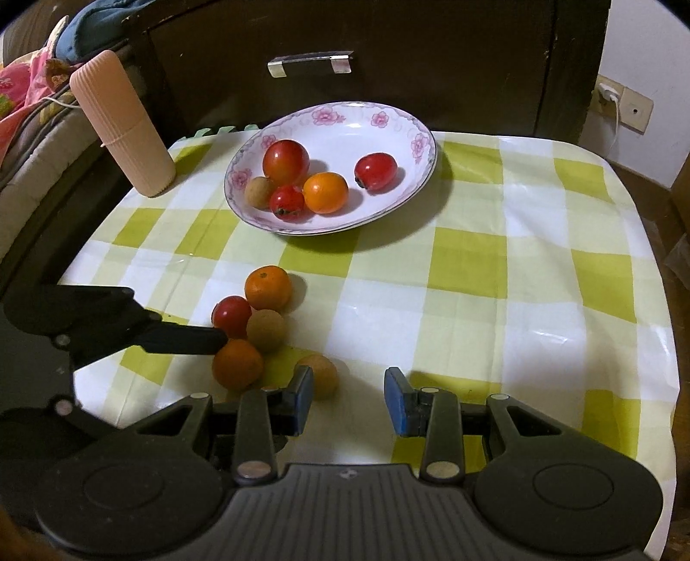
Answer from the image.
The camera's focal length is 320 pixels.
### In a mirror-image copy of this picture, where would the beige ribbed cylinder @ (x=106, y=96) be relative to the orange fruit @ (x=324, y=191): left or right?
Right.

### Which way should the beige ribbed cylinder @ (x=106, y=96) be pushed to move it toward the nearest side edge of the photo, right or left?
Left.

